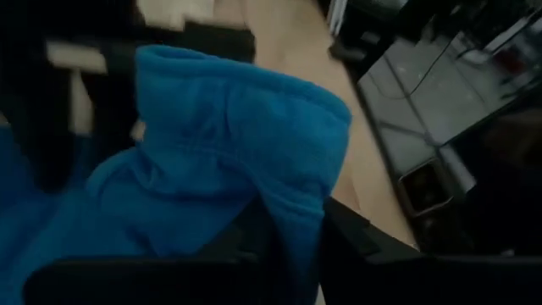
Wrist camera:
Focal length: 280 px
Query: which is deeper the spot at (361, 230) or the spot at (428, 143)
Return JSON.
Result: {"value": "spot at (428, 143)"}
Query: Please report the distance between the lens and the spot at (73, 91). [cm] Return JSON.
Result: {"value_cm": 13.6}
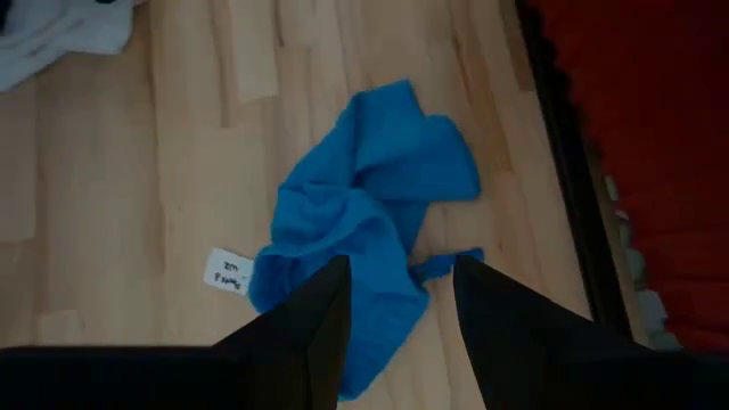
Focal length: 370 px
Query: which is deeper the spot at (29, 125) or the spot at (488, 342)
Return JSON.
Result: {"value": "spot at (29, 125)"}
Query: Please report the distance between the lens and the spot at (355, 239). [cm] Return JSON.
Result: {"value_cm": 28.2}
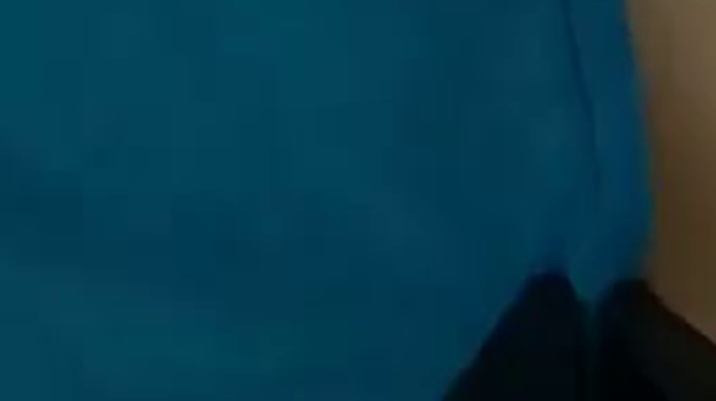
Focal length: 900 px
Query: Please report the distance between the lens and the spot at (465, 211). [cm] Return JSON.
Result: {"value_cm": 11.5}
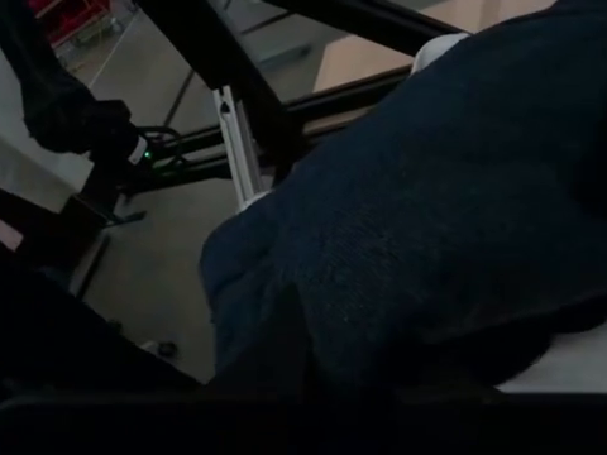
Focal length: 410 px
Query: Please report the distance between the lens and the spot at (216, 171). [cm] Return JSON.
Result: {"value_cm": 45.7}
